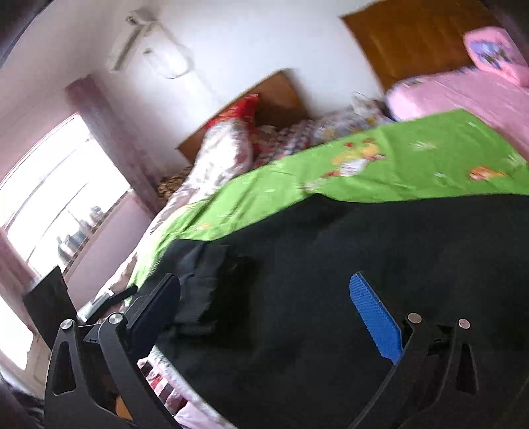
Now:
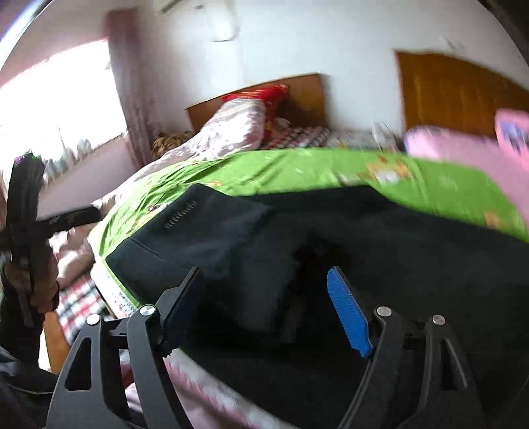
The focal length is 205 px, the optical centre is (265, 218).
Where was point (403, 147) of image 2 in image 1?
[387, 110]
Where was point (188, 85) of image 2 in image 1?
[170, 125]
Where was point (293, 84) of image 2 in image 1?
[263, 90]
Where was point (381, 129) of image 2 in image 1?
[360, 101]
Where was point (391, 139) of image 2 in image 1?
[374, 107]
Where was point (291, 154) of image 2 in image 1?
[265, 172]
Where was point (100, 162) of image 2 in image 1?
[116, 224]
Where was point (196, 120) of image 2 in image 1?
[189, 155]
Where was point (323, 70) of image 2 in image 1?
[284, 65]
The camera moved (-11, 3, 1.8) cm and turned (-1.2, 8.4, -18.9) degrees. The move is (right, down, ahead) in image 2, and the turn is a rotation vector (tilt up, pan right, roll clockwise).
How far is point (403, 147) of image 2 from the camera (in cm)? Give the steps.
In image 1: (387, 110)
Lens distortion: too large to triangulate
Depth by eye ≈ 108.0 cm
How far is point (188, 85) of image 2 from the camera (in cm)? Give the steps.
In image 1: (170, 125)
Lens distortion: too large to triangulate
Depth by eye ≈ 177.0 cm
